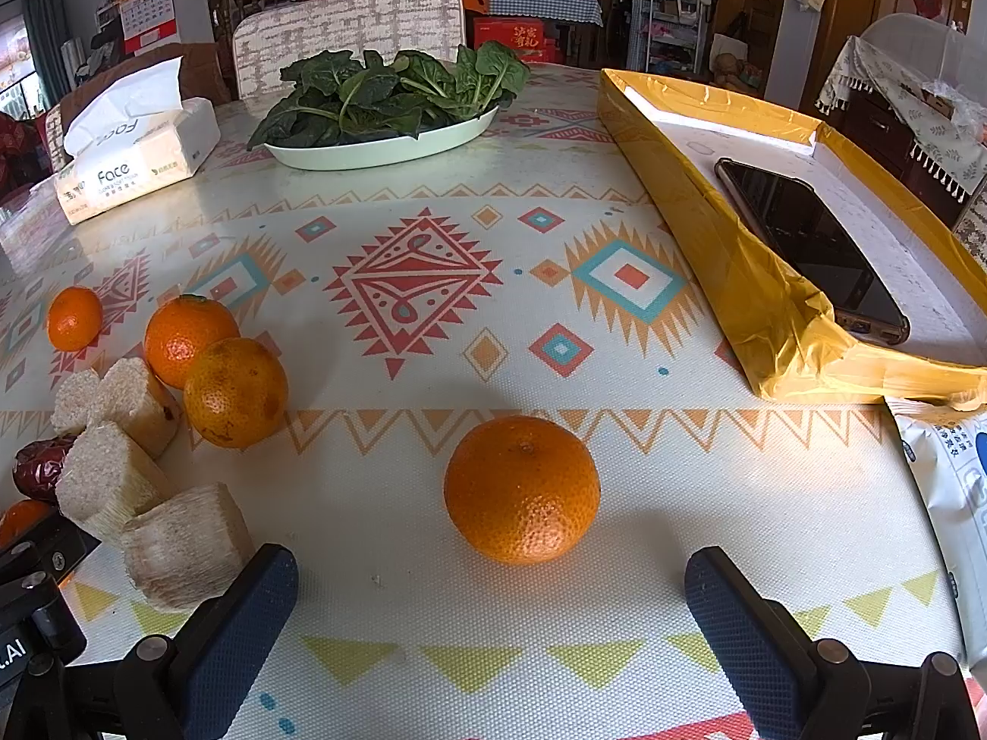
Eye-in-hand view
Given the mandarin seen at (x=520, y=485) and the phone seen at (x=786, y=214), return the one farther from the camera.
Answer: the phone
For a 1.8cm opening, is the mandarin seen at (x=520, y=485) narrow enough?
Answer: no
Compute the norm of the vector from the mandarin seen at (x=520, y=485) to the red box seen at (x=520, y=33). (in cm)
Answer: 218.5cm
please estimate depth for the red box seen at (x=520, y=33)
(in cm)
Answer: 151.0cm
